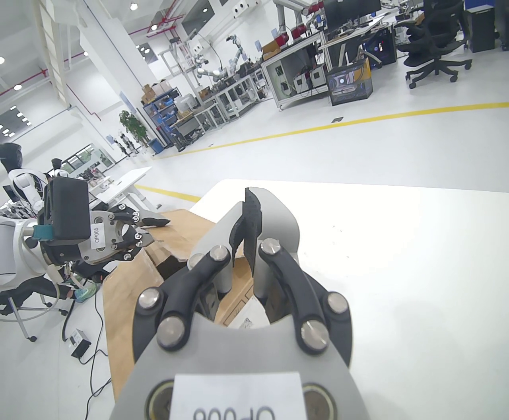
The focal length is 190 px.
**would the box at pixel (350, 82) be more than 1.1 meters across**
no

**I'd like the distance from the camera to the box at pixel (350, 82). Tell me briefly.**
2.41 meters from the camera.

